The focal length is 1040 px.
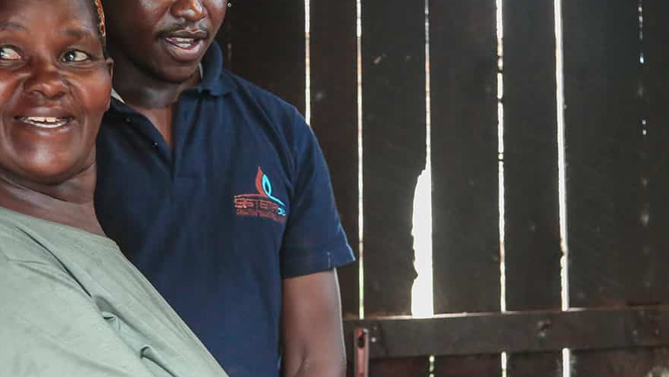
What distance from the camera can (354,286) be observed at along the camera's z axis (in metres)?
3.58

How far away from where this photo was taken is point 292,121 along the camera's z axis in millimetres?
2810

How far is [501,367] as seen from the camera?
365 centimetres

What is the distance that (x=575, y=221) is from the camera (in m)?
3.73

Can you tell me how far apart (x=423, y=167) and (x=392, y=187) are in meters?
0.13

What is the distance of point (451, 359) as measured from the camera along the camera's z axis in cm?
362

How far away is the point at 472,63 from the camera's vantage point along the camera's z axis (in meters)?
3.70

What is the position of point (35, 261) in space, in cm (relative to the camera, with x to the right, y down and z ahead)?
(-41, 10, 143)

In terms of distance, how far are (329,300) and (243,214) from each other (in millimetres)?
346

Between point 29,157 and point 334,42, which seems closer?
point 29,157

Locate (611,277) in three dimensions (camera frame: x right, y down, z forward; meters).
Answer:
(1.00, 0.32, 3.75)

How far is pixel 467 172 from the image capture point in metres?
3.67

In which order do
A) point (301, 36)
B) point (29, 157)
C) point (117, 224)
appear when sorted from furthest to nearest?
1. point (301, 36)
2. point (117, 224)
3. point (29, 157)

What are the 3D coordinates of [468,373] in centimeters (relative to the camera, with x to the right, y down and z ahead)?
(47, 65, 363)

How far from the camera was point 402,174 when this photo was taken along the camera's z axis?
3619 millimetres

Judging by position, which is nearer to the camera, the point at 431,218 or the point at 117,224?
the point at 117,224

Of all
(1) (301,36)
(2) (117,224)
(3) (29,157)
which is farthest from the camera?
(1) (301,36)

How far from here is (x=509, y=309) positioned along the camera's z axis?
368 cm

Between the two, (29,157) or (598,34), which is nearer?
(29,157)

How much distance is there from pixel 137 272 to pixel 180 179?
862 millimetres

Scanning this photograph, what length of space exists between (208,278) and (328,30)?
1361 millimetres

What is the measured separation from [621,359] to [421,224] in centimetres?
89

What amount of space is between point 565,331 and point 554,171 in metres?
0.57
